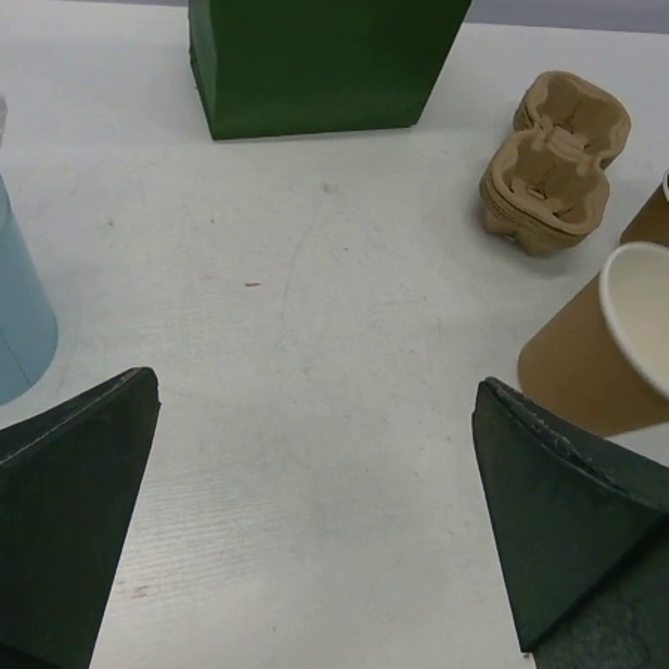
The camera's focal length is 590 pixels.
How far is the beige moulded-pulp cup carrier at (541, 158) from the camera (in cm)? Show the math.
Real size ≈ 10.5 cm
Edges: (504, 139), (608, 193)
Size in pixels = √((608 − 504)² + (193 − 139)²) = 117 px
Depth = focal length × real size / size in pixels = 590 × 10.5 / 117 = 52.9 cm
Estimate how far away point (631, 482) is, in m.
0.080
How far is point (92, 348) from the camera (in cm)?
41.5
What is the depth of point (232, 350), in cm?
43.9
